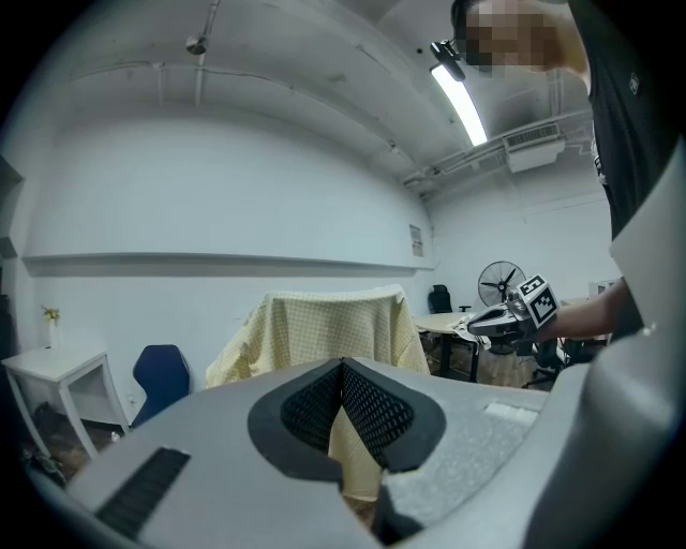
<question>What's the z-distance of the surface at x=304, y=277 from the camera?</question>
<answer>1.586 metres.</answer>
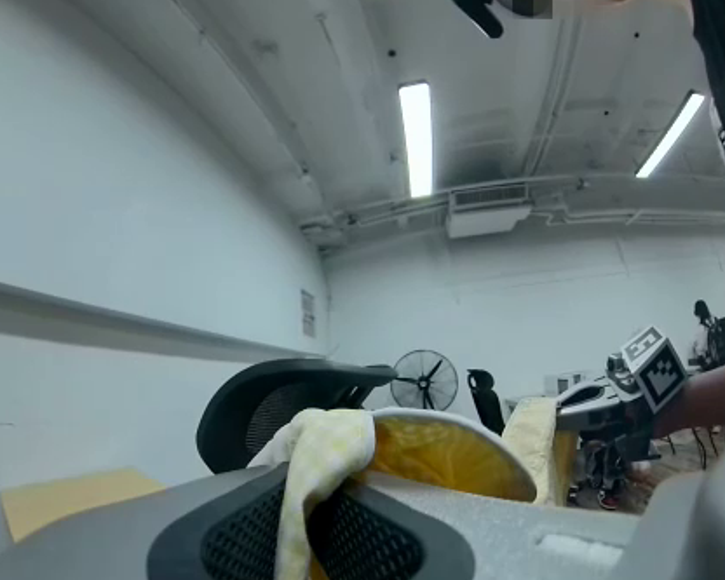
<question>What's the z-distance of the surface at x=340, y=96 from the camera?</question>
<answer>2.007 metres.</answer>
